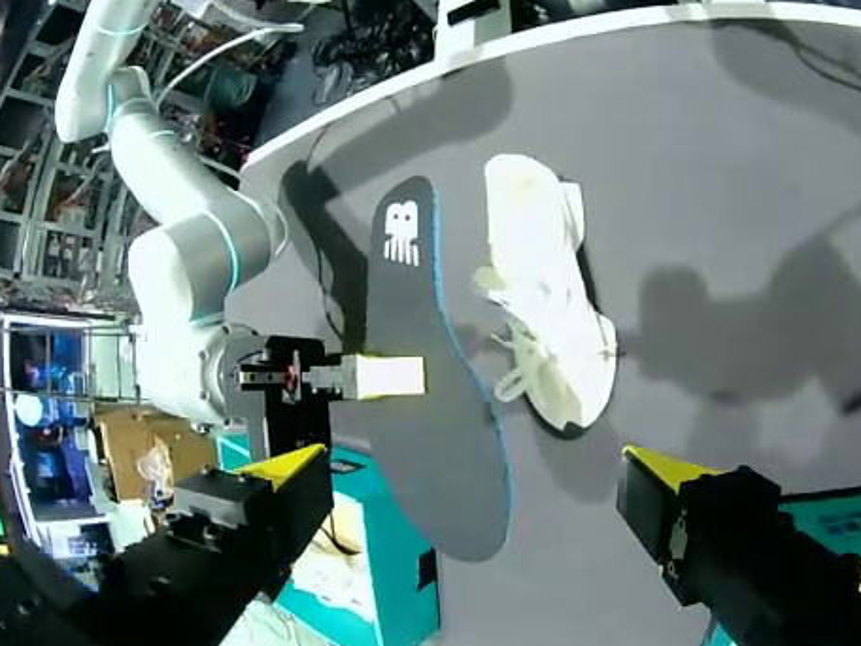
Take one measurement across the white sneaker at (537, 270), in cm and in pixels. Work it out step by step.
True span ≈ 27.1 cm
Opposite edges: (515, 156), (567, 425)
Span in the image = √((567 - 515)² + (425 - 156)²) = 274 px
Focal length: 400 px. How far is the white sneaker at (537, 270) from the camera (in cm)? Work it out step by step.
Depth = focal length · true span / span in the image = 400 · 27.1 / 274 = 39.6 cm
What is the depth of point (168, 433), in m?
2.007
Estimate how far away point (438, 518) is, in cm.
21.6
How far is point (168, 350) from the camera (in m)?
0.294
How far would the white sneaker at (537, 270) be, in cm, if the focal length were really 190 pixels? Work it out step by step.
Depth = focal length · true span / span in the image = 190 · 27.1 / 274 = 18.8 cm
